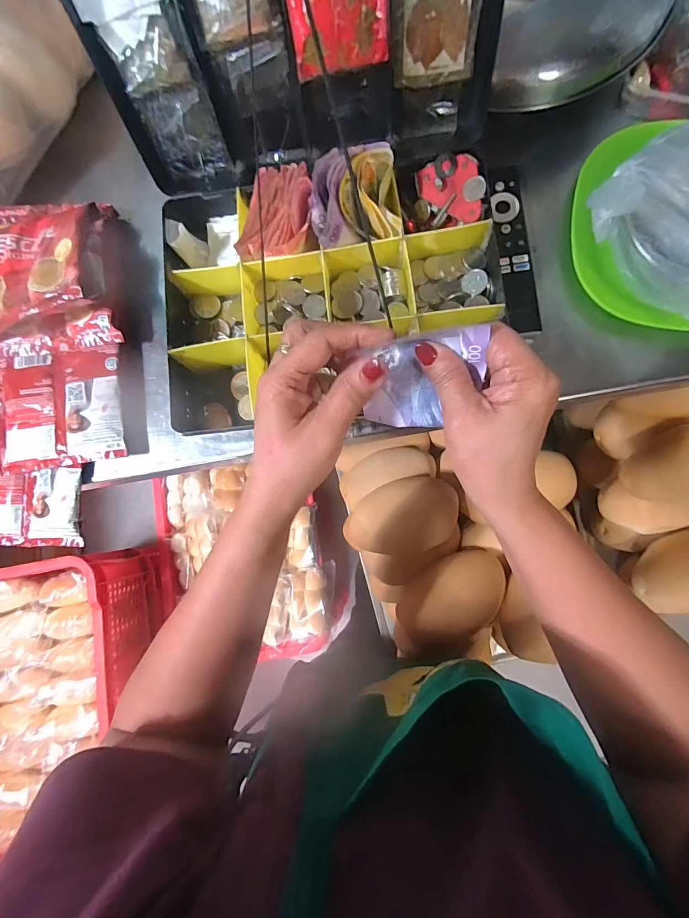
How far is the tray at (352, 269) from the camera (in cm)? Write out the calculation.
Opposite edges: (170, 350), (491, 226)
Physical span ~ 31.8 cm
Span in pixels = sqrt((491 - 170)**2 + (350 - 226)**2) = 344 px
Focal length ~ 390 px
Distance = focal length * physical span / span in pixels = 390 * 31.8 / 344 = 36.1 cm
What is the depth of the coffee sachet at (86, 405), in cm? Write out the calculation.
Opposite edges: (87, 348), (95, 461)
Physical span ~ 11.4 cm
Span in pixels = sqrt((95 - 87)**2 + (461 - 348)**2) = 113 px
Distance = focal length * physical span / span in pixels = 390 * 11.4 / 113 = 39.3 cm
